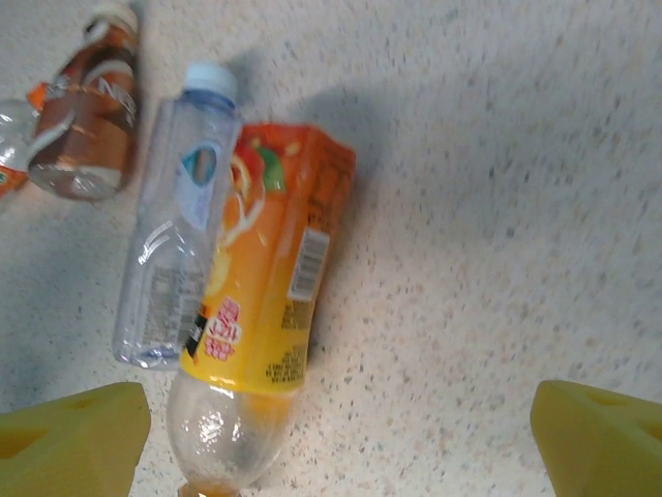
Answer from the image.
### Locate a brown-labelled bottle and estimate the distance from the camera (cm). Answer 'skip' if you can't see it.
(92, 103), 28.0 centimetres

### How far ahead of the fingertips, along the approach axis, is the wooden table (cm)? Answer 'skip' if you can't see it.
skip

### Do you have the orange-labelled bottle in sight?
yes

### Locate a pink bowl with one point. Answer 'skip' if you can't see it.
skip

